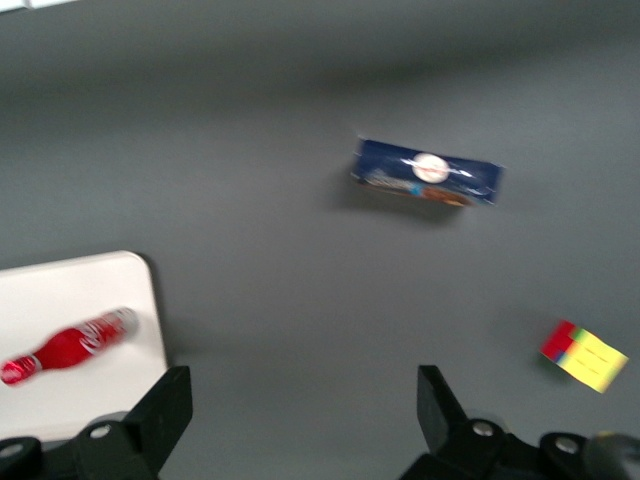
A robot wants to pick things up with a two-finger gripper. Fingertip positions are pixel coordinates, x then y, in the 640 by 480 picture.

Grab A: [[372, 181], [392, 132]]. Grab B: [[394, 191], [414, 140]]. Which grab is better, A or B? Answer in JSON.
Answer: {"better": "B", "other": "off_balance"}

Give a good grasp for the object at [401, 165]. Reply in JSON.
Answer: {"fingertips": [[418, 195], [429, 144]]}

